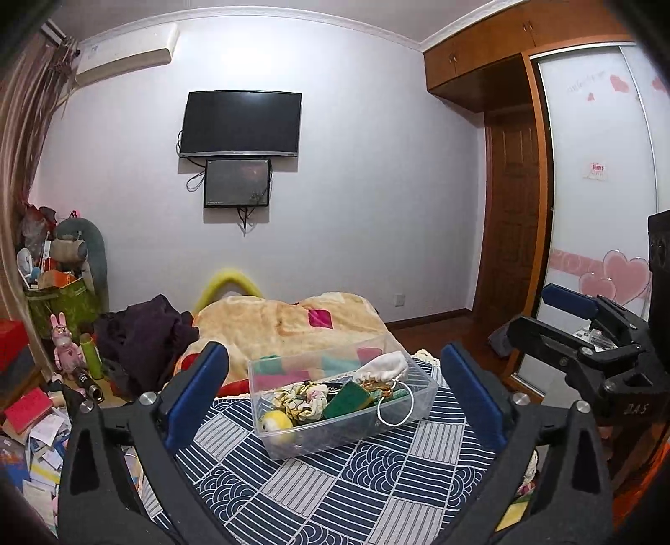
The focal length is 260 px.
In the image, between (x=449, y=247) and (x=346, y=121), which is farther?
(x=449, y=247)

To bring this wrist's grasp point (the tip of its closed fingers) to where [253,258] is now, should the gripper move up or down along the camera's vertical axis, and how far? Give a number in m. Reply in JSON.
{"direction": "up", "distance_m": 0.115}

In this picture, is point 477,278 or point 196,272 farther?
point 477,278

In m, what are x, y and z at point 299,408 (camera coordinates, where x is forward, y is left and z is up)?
(0.302, 0.047, -0.181)

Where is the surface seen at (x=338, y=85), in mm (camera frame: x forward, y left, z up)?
(1491, -20, 1321)

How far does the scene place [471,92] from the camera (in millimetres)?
1538

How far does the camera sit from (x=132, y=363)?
1.762 ft

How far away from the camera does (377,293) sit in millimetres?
1982

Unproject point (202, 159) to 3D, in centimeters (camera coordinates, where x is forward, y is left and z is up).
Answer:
(132.9, 81.7, 68.3)

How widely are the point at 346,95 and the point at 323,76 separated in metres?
0.220

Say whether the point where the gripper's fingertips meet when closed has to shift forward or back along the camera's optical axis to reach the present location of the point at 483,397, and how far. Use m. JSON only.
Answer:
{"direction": "back", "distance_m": 0.050}

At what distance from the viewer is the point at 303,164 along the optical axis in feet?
5.115

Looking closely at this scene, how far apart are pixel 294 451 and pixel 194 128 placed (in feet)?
5.361

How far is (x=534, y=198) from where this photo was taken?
5.117 feet

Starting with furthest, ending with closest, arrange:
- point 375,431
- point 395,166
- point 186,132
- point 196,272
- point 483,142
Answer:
point 483,142 > point 395,166 > point 196,272 > point 186,132 > point 375,431

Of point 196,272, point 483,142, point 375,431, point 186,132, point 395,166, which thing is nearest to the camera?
point 375,431

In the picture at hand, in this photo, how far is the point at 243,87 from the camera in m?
1.286

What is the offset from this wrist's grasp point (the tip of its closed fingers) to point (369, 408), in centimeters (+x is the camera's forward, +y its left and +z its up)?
(16.5, -4.4, -14.2)

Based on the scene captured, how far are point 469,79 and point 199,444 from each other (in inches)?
92.87

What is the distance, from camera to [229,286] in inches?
61.08

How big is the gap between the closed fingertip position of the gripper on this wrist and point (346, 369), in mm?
368

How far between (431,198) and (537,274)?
44.17 inches

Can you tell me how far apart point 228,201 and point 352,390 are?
4.505ft

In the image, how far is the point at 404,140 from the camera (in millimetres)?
1763

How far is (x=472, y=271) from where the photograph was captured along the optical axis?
2.321m

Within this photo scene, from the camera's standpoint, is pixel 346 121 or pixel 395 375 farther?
pixel 346 121

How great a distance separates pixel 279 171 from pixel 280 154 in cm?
11.8
